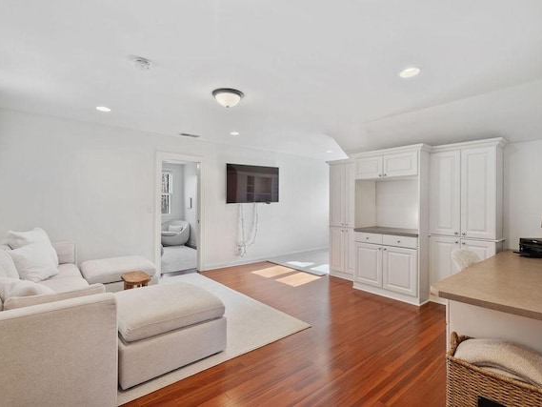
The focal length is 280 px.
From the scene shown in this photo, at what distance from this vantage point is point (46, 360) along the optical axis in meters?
1.55

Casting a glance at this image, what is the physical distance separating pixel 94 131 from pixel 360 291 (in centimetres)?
458

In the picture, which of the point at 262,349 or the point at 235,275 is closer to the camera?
the point at 262,349

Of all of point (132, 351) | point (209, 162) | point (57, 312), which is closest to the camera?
point (57, 312)

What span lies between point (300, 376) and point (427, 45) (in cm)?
260

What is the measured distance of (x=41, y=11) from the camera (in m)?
1.70

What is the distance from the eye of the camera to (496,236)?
336 centimetres

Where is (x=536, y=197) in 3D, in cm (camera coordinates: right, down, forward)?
(314, -7, 337)

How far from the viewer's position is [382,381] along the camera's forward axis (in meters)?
2.11

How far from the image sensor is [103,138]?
4.26 meters

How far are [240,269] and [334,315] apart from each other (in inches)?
97.8

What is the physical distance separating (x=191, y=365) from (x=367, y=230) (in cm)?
302

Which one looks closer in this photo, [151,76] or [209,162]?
[151,76]

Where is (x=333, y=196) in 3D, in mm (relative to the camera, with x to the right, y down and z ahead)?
(1110, -116, 5022)

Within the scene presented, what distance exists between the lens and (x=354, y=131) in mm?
4218

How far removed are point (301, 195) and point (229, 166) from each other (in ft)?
7.24

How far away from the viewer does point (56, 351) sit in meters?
1.58

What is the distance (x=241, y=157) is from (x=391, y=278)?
3.56m

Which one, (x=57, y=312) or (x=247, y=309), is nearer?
(x=57, y=312)

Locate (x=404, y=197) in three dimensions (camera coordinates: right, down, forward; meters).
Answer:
(2.08, -0.09, 4.43)

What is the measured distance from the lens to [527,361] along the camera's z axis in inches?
49.5

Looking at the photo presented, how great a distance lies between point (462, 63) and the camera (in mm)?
2277

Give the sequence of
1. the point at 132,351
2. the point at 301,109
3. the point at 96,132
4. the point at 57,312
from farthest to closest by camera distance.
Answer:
the point at 96,132
the point at 301,109
the point at 132,351
the point at 57,312
